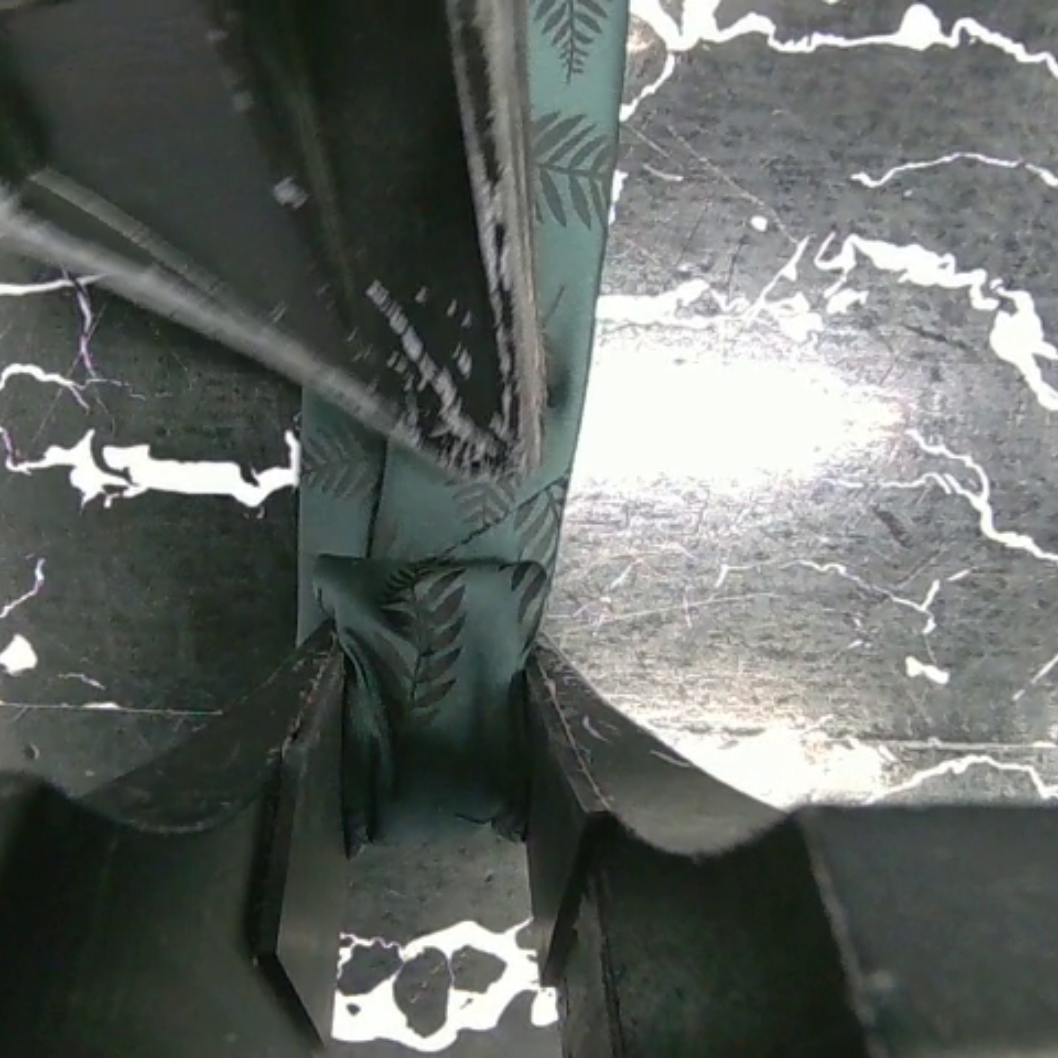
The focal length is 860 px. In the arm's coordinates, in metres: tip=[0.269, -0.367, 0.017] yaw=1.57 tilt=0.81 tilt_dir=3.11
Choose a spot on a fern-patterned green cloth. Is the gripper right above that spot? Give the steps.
Fern-patterned green cloth: pixel (430, 567)
Going straight down, the gripper lands at: (444, 648)
Error right in the image ≈ -0.003 m
Error up in the image ≈ 0.015 m
Image right, in the arm's axes = (cos(yaw), sin(yaw)) = (cos(1.57), sin(1.57)) = (0.001, 1.000)
Image up, in the arm's axes = (-sin(yaw), cos(yaw)) = (-1.000, 0.001)
Move = error right * image right + error up * image up = -0.003 * (0.001, 1.000) + 0.015 * (-1.000, 0.001) = (-0.015, -0.003) m
Goal = tip + move = (0.269, -0.367) + (-0.015, -0.003) = (0.254, -0.370) m
Distance to move = sqrt((-0.015)^2 + (-0.003)^2) = 0.015 m
Lined up (within 0.02 m)? 0.015 < 0.02, so yes
